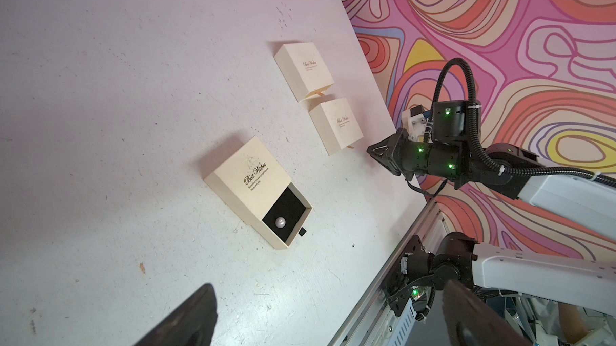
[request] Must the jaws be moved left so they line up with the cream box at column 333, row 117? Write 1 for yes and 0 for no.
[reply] 0
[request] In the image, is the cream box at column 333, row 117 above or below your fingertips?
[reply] above
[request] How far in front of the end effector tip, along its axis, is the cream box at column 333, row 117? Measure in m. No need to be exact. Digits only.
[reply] 0.37
